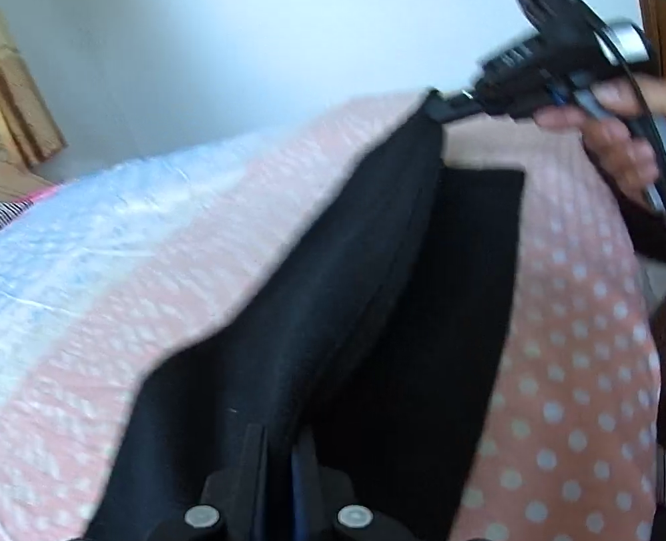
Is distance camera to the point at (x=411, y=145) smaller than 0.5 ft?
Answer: no
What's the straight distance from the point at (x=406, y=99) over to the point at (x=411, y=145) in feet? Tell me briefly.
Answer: Roughly 1.6 ft.
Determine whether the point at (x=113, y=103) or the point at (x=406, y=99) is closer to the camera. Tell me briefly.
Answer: I'd say the point at (x=406, y=99).
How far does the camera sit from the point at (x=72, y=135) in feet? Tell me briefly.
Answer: That's 5.3 ft.
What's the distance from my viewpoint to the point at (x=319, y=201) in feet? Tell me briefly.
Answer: Approximately 1.4 ft.
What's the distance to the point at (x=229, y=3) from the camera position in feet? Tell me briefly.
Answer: The point at (x=229, y=3) sits about 4.3 ft away.
